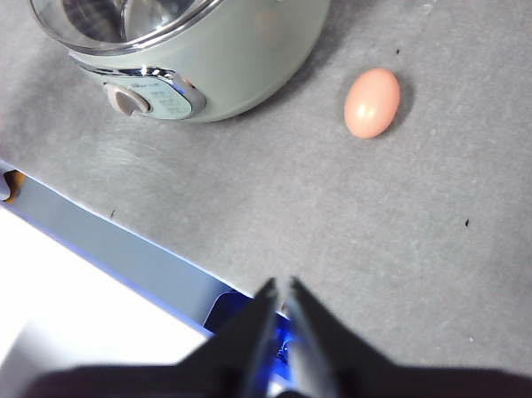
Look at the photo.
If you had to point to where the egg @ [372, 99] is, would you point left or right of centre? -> right
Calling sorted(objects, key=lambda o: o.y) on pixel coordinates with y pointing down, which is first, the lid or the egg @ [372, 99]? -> the lid
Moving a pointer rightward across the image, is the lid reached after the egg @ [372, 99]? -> no
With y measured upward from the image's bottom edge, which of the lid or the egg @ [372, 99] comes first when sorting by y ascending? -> the egg
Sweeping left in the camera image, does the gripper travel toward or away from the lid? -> toward
